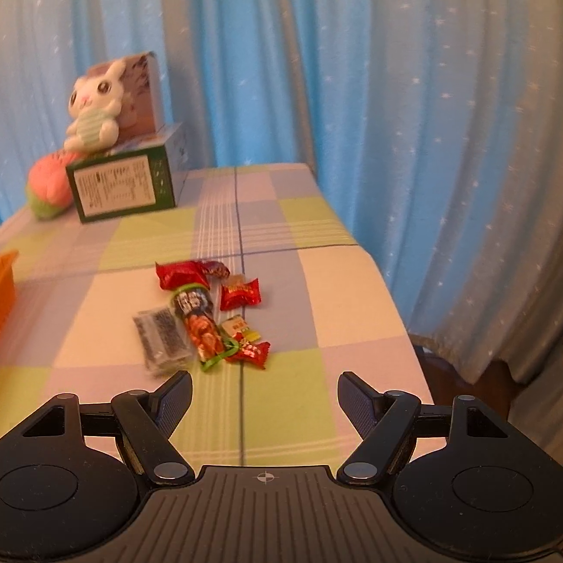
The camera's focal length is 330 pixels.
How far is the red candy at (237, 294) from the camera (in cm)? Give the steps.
Real span ≈ 4.4 cm
Edges: (220, 298), (259, 291)
Span in the image = √((259 - 220)² + (298 - 291)²) = 40 px
Depth = focal length · real span / span in the image = 330 · 4.4 / 40 = 36.3 cm
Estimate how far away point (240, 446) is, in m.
0.24
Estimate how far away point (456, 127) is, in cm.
63.3
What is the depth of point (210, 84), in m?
0.67
